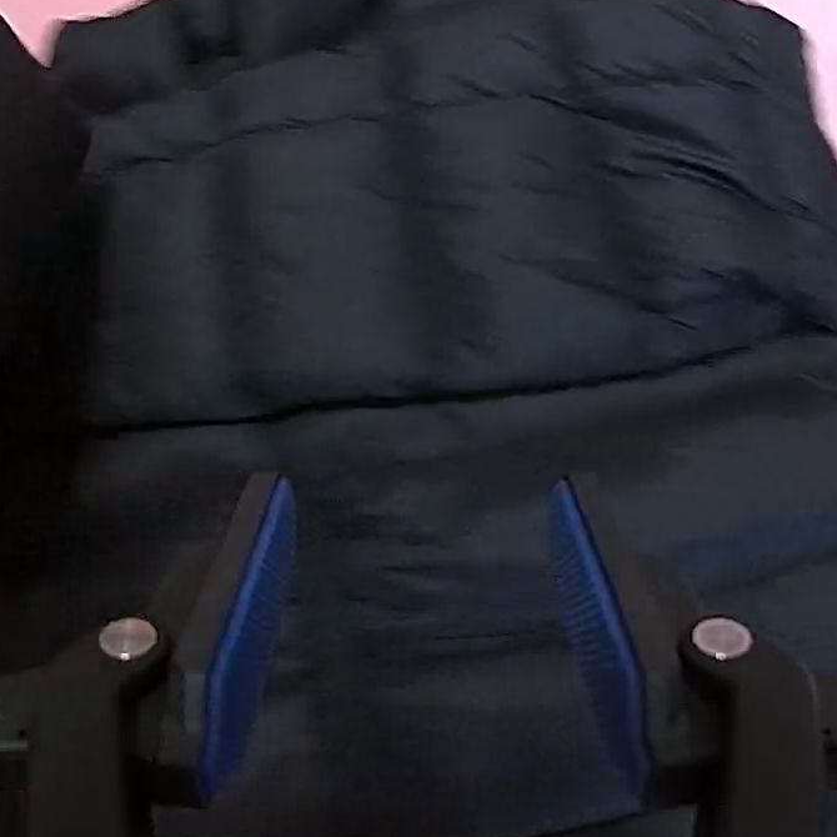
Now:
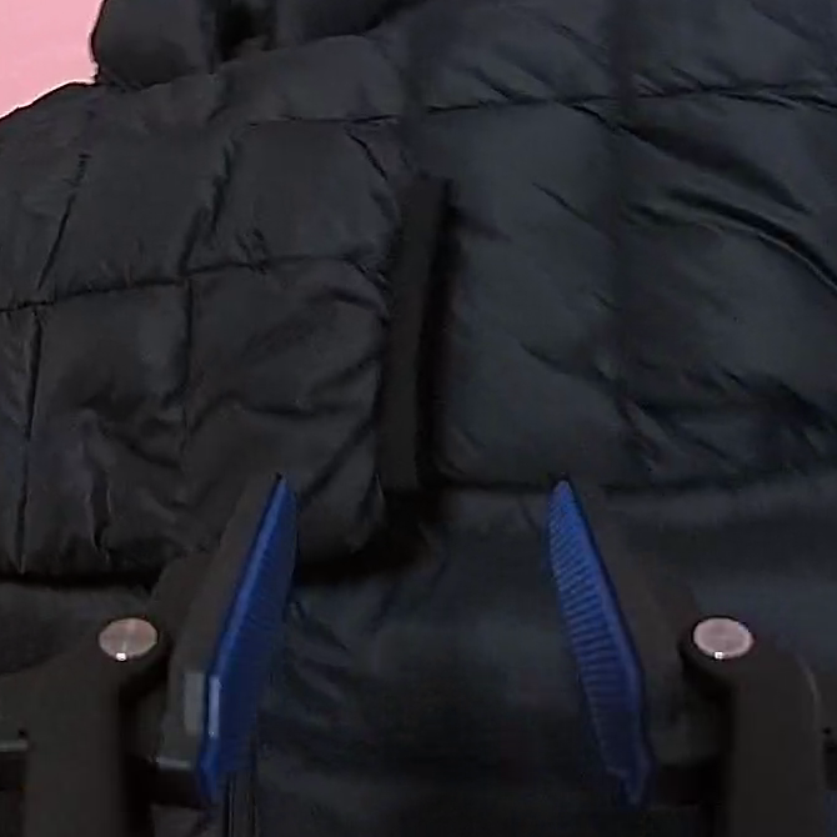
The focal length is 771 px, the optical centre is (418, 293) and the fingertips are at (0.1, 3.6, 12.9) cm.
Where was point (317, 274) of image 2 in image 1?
[345, 243]
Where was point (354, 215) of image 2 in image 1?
[371, 193]
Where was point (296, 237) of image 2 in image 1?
[324, 215]
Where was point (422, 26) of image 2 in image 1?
[387, 43]
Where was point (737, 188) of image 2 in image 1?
[679, 145]
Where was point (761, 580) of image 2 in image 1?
[736, 426]
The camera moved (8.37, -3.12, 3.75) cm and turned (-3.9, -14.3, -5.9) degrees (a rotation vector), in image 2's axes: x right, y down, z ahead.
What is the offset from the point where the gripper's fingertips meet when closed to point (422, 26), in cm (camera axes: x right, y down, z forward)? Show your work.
Match in image 1: (387, 43)
Lens distortion: small
Corrected for the turn = (387, 43) rotated by (3.9, 14.3, 5.9) degrees = (614, -16)
Parallax in x = 614 − 422 = 192 px
Pixels from centre = 614 − 418 = 196 px
Depth = (focal length × move right − pixels from centre × move ahead) / parallax = (771 × 8.37 − 196 × 3.75) / 192 = (6453.27 − 735) / 192 = 5718.27 / 192 = 29.8 cm
Right of the camera ≈ 0.2 cm
Down from the camera ≈ -10.8 cm
From the fingertips = (right, down, depth) − fingertips = (0.2, -10.8, 29.8) − (0.1, 3.6, 12.9) = (0.1, -14.4, 16.9) cm
If I closed now, would that point be between the fingertips? no
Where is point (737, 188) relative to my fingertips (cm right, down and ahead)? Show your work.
Match in image 1: (679, 145)
Lens distortion: noticeable, but triangulation still works here
Corrected for the turn = (679, 145) rotated by (3.9, 14.3, 5.9) degrees = (945, 109)
Parallax in x = 945 − 737 = 208 px
Pixels from centre = 945 − 418 = 527 px
Depth = (focal length × move right − pixels from centre × move ahead) / parallax = (771 × 8.37 − 527 × 3.75) / 208 = (6453.27 − 1976.25) / 208 = 4477.02 / 208 = 21.5 cm
Right of the camera ≈ 9.6 cm
Down from the camera ≈ -3.2 cm
From the fingertips = (right, down, depth) − fingertips = (9.6, -3.2, 21.5) − (0.1, 3.6, 12.9) = (9.5, -6.8, 8.6) cm
If I closed now, would that point be between the fingertips? no
